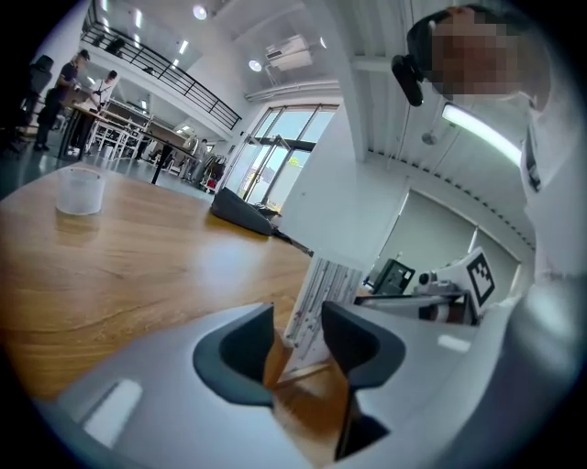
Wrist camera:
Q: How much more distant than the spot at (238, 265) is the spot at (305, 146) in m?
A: 3.14 metres.
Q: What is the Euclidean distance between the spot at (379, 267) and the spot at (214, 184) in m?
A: 5.61 metres.
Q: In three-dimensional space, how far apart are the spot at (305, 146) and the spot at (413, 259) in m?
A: 3.75 metres.
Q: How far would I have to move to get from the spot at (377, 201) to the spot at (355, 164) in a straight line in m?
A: 0.96 metres.
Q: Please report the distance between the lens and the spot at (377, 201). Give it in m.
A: 2.44 metres.
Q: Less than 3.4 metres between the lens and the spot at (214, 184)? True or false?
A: False.
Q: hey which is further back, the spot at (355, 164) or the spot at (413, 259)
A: The spot at (355, 164).
